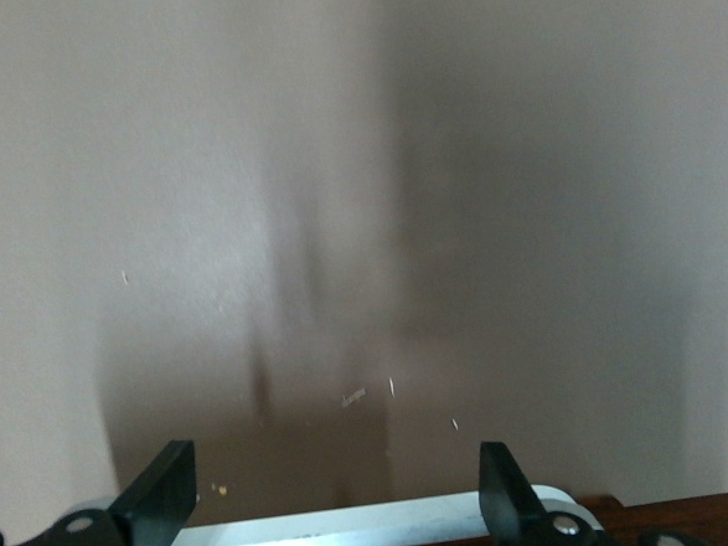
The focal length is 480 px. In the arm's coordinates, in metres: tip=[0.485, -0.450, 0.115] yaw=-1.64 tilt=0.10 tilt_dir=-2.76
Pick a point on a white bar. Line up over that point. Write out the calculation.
White bar: at (386, 526)
Where the gripper would land: (340, 339)
Error right in the image: about 0.016 m
Error up in the image: about -0.029 m
Image right, in the arm's axes = (cos(yaw), sin(yaw)) = (cos(-1.64), sin(-1.64)) = (-0.069, -0.998)
Image up, in the arm's axes = (-sin(yaw), cos(yaw)) = (0.998, -0.069)
Move = error right * image right + error up * image up = 0.016 * (-0.069, -0.998) + (-0.029) * (0.998, -0.069) = (-0.030, -0.014) m
Goal = tip + move = (0.485, -0.450) + (-0.030, -0.014) = (0.455, -0.464) m
Distance to move = sqrt((-0.030)^2 + (-0.014)^2) = 0.033 m
Already lined up (within 0.02 m)? 0.033 >= 0.02, so no
